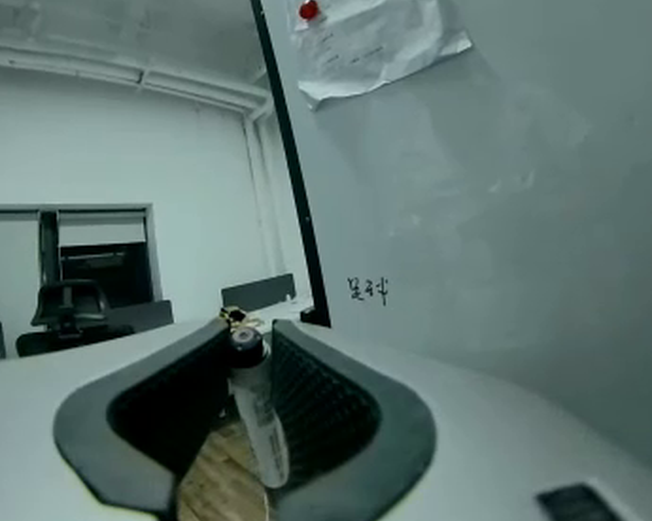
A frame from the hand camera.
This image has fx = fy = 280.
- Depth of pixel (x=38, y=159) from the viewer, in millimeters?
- Approximately 1303 mm.
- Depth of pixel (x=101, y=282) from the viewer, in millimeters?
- Approximately 1791 mm.
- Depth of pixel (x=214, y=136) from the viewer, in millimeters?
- Approximately 2463 mm.
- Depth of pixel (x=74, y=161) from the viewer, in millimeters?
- Approximately 1511 mm.
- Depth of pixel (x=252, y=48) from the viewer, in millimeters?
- Approximately 2513 mm.
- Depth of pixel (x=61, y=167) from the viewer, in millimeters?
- Approximately 1439 mm.
